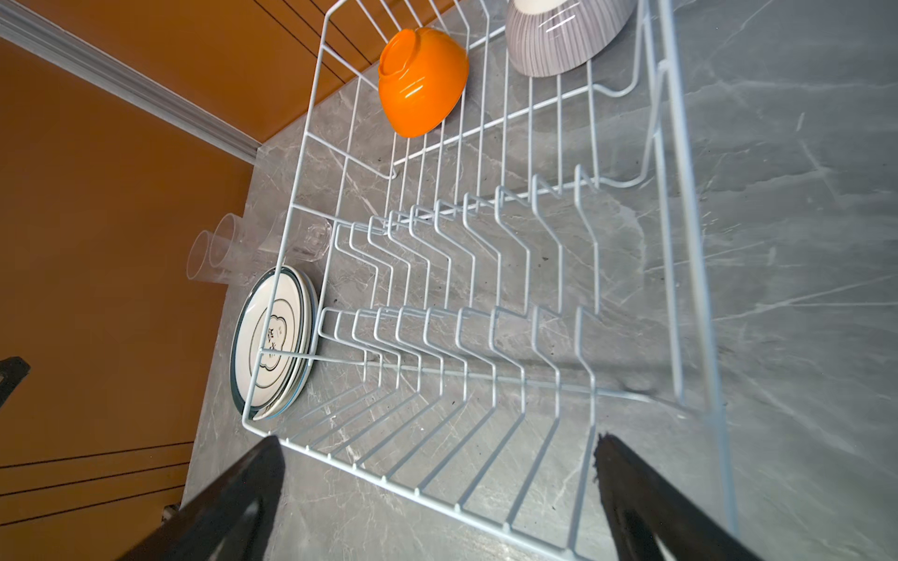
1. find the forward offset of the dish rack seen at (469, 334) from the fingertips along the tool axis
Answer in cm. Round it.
Roughly 18 cm ahead of the tips.
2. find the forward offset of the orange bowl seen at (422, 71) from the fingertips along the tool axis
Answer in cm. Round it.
Roughly 32 cm ahead of the tips.
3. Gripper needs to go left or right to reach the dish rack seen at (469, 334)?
For the dish rack seen at (469, 334), it's right.
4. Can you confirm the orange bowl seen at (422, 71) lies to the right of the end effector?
No.
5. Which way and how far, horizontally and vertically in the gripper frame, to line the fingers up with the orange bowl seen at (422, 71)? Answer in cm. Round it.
It's 1 cm to the left and 11 cm up.
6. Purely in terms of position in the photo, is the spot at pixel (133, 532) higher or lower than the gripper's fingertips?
In the photo, the spot at pixel (133, 532) appears lower than the gripper's fingertips.
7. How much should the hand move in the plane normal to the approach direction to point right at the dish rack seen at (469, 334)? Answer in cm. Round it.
The in-plane displacement from the gripper axis to the dish rack seen at (469, 334) amounts to 3 cm to the right and 10 cm down.
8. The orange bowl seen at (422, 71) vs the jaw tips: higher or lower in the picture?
In the picture, the orange bowl seen at (422, 71) appears higher than the jaw tips.
